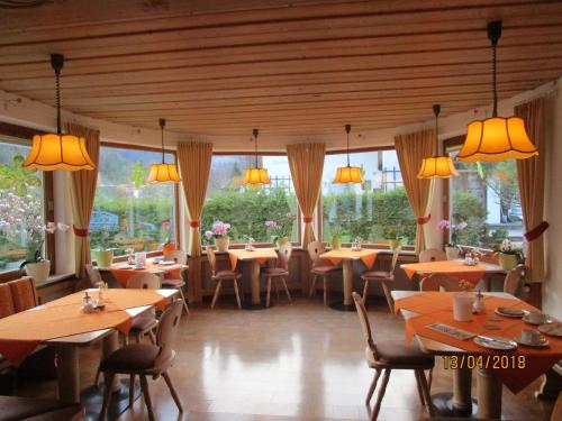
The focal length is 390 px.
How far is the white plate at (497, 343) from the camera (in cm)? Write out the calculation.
Opposite edges: (472, 340), (517, 346)
Real size ≈ 22.8 cm
Size in the image = √((517 - 472)² + (346 - 340)²) = 45 px
Distance = focal length × real size / size in the image = 390 × 22.8 / 45 = 197.6 cm
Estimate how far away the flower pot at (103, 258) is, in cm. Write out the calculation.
Opposite edges: (92, 255), (113, 255)
Real size ≈ 26.1 cm
Size in the image = 113 - 92 = 21 px
Distance = focal length × real size / size in the image = 390 × 26.1 / 21 = 484.7 cm
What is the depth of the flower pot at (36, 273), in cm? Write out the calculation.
Opposite edges: (24, 268), (50, 268)
Real size ≈ 26.2 cm
Size in the image = 50 - 24 = 26 px
Distance = focal length × real size / size in the image = 390 × 26.2 / 26 = 393.0 cm
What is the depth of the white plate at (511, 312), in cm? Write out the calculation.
Opposite edges: (494, 311), (526, 314)
Real size ≈ 20.2 cm
Size in the image = √((526 - 494)² + (314 - 311)²) = 32 px
Distance = focal length × real size / size in the image = 390 × 20.2 / 32 = 246.2 cm
